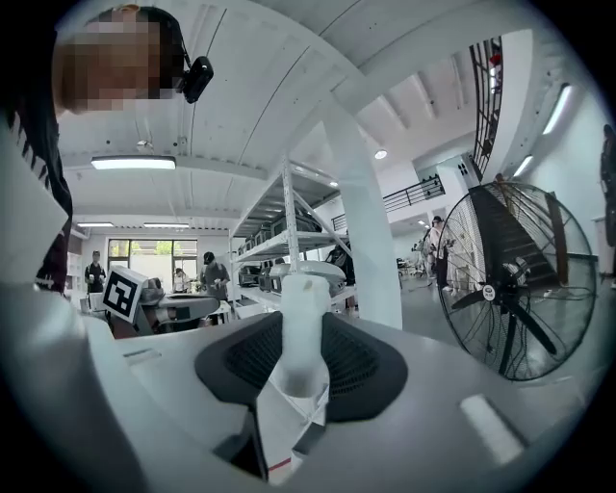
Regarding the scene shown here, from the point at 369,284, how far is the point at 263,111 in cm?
187.0

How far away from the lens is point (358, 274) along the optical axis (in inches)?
35.70

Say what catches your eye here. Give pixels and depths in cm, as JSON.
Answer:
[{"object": "small white tube", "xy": [303, 333], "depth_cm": 9.8}]

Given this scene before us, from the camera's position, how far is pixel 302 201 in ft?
2.677

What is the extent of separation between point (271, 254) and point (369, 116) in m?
4.735

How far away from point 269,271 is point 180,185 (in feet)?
7.978

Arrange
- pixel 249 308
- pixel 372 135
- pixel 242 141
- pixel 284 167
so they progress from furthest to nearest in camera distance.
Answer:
pixel 372 135 > pixel 249 308 > pixel 242 141 > pixel 284 167

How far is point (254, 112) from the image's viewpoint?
1.162 m

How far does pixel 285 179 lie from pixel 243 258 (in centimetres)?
107.4

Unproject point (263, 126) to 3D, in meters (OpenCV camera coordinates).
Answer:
(-0.502, -1.340, 1.371)

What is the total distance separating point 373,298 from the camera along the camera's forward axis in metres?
0.822

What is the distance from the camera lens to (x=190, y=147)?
1.364m

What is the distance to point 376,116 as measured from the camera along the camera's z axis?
3.269m

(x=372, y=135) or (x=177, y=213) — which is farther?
(x=372, y=135)

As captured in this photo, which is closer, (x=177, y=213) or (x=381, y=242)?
(x=381, y=242)

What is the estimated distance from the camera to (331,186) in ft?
3.598

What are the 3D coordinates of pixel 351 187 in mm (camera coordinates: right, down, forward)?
(306, -382, 933)

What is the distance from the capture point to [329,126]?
1.068 m
